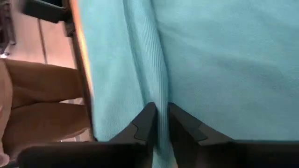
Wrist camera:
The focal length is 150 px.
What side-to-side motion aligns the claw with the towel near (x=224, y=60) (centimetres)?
3.6 to the right
